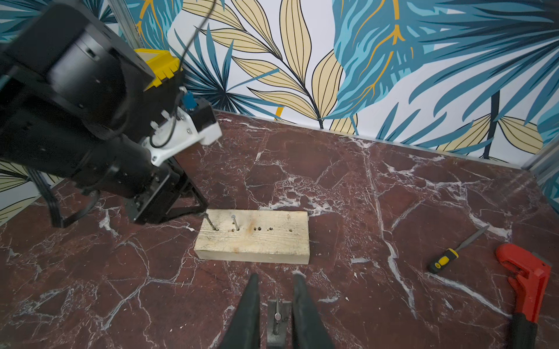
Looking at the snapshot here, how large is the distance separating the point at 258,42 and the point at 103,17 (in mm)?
497

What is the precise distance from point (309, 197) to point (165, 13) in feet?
2.176

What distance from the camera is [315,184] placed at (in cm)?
47.4

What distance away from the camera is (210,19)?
1.839ft

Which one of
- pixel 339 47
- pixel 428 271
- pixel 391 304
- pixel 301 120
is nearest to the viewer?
pixel 391 304

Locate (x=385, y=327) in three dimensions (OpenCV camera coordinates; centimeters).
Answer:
(16.5, 21.7, 29.3)

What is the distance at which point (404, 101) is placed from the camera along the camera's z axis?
1.688 ft

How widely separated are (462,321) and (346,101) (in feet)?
1.610

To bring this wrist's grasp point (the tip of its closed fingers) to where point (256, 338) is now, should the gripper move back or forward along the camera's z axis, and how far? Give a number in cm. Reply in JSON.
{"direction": "back", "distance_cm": 3.4}

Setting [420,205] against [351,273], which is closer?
[351,273]

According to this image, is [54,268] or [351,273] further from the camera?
[54,268]

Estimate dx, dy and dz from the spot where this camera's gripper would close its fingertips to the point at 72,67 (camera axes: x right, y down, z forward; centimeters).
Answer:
(-14.5, -12.0, 4.4)

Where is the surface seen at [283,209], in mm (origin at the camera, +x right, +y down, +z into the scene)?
(20, 78, 433)

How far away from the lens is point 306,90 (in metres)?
0.589

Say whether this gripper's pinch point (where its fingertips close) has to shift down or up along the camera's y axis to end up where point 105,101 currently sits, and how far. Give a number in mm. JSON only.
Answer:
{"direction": "up", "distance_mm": 103}

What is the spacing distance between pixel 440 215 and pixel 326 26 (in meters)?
0.471

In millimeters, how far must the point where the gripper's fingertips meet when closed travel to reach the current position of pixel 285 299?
268

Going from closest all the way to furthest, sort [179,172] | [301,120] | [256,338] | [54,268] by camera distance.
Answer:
[256,338] → [179,172] → [54,268] → [301,120]

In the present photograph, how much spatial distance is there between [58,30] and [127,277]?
0.370 meters

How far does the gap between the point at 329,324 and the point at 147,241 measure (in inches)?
14.44

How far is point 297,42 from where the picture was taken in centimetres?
51.9

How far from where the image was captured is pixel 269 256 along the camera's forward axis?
34.4cm

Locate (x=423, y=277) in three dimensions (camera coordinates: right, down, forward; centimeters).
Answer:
(25.3, 16.8, 33.3)

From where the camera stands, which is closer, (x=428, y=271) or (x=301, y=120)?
(x=428, y=271)

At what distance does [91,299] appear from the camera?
13.19 inches

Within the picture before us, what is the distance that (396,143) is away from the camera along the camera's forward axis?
1.863ft

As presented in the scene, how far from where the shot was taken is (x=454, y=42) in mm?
412
